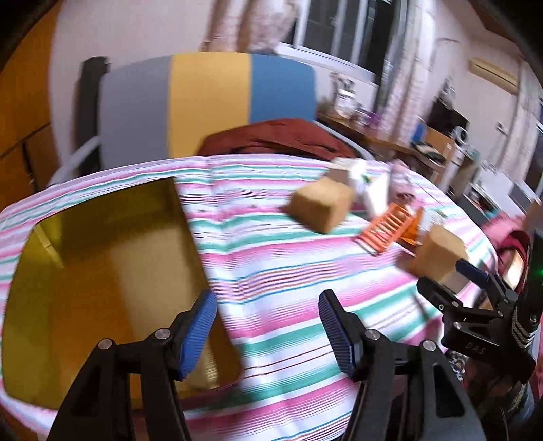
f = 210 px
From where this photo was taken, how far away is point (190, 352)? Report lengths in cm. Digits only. 7.1
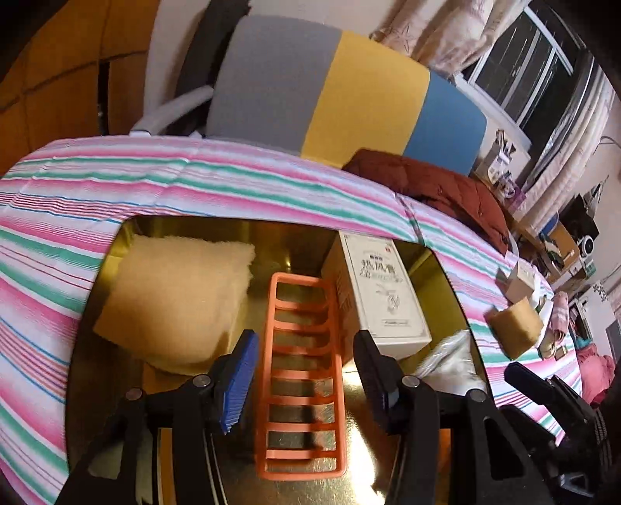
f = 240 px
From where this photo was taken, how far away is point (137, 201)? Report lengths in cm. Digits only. 20.9
